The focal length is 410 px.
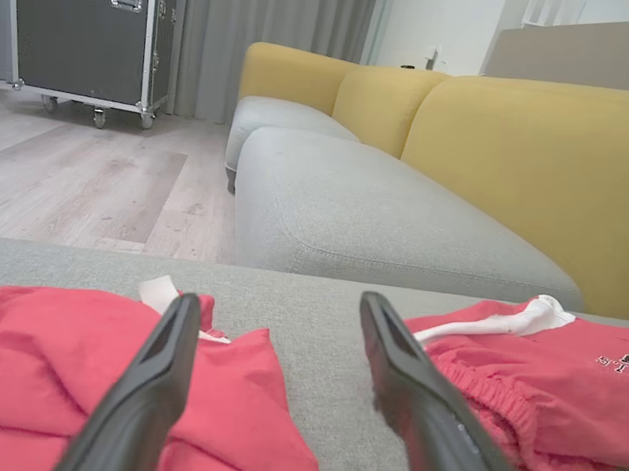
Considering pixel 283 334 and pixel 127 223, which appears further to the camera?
pixel 127 223

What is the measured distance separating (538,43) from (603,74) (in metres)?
0.359

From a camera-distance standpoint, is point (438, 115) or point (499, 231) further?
point (438, 115)

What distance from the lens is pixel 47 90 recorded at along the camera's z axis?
2143 mm

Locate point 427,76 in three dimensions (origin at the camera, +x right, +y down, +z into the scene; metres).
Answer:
(0.439, -0.620, 1.704)

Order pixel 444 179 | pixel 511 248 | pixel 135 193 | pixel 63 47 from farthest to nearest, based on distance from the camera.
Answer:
pixel 63 47, pixel 135 193, pixel 444 179, pixel 511 248

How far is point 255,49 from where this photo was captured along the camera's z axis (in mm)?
2610

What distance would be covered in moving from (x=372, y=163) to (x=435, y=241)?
0.517 meters

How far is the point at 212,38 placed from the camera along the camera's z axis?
3190 millimetres

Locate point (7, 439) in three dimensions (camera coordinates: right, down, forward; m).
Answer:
(-0.099, 0.066, 0.117)

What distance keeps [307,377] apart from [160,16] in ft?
8.461

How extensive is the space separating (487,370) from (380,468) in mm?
82

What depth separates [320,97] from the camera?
268.9 centimetres

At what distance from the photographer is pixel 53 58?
2098mm

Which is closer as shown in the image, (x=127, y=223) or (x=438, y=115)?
(x=127, y=223)

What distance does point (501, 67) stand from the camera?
67.87 inches

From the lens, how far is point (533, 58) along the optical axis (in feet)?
5.083

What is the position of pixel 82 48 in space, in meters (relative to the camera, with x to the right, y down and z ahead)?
(-1.216, -0.985, 2.117)

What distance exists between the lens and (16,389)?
12.8 centimetres

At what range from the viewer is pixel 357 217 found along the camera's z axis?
0.686 metres

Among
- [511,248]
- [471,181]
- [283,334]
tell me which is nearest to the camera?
[283,334]

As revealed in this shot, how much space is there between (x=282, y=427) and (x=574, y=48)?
160.7cm

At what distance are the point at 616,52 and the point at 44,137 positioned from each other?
2.217m
